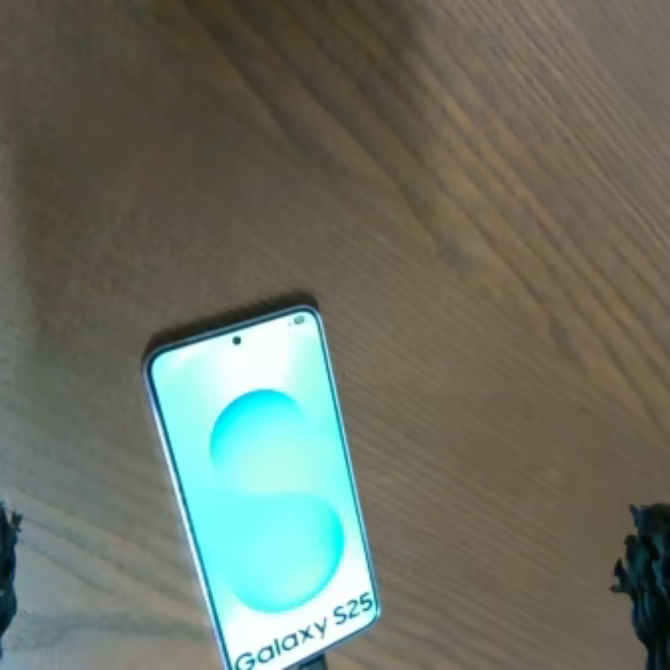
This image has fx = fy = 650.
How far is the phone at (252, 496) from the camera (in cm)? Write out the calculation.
Real size ≈ 6.9 cm
Opposite edges: (183, 515), (350, 470)
Apparent size = √((350 − 183)² + (515 − 470)²) = 173 px
Depth = focal length × real size / apparent size = 650 × 6.9 / 173 = 25.9 cm
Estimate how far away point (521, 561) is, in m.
0.33
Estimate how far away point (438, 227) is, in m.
0.29
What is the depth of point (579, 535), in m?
0.35
